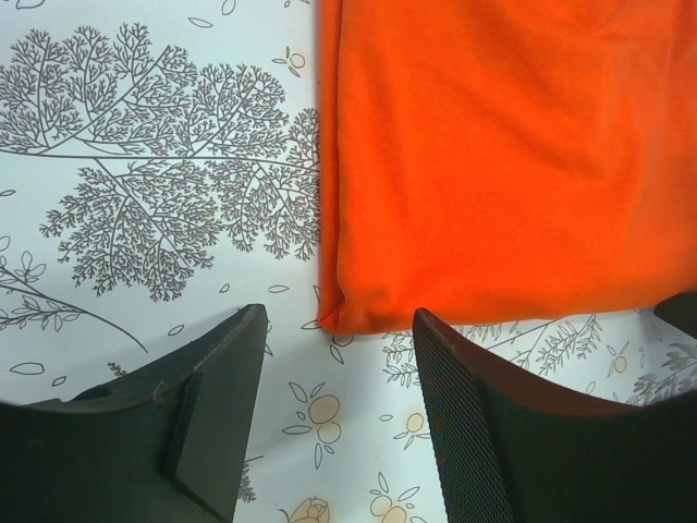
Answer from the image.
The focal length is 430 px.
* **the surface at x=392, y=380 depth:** 7.0in
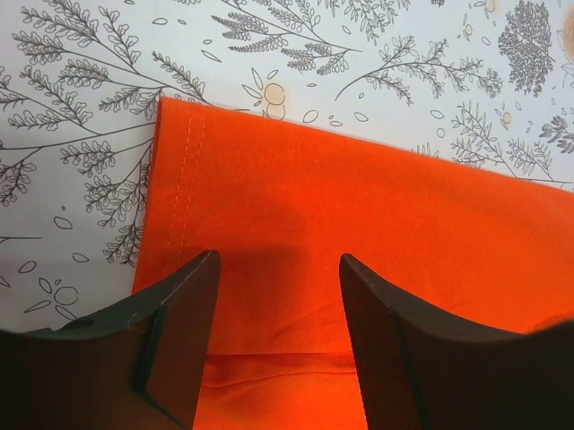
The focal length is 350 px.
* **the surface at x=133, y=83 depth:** 5.6in
